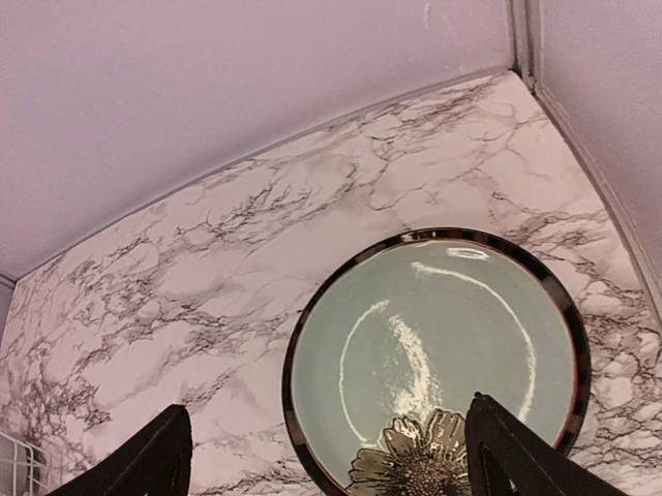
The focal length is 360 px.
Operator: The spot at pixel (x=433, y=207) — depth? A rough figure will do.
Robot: 0.31 meters.
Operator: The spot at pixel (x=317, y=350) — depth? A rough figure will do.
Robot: 0.26 meters.
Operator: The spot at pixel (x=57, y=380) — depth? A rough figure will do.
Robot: 0.42 meters.
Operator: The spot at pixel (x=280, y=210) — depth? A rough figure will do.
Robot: 0.39 meters.
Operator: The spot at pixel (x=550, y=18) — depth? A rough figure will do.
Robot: 0.26 meters.
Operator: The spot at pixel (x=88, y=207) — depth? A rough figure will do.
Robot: 0.53 meters.
